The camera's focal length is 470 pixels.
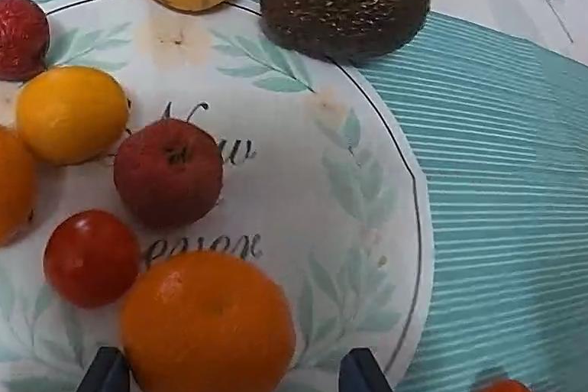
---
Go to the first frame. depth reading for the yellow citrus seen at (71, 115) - 5.2 in.
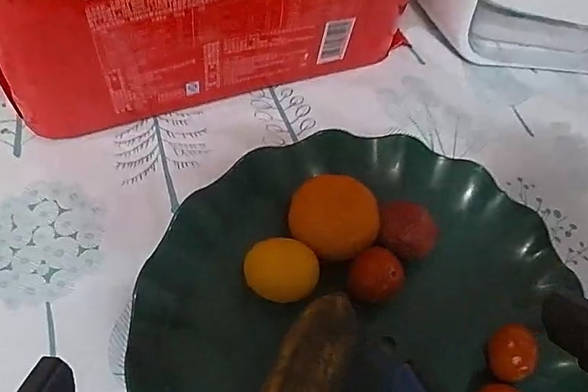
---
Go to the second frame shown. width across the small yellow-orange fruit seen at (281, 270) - 1.4 in.
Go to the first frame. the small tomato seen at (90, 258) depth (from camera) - 4.8 in.
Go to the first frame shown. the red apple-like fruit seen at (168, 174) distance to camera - 5.2 in.
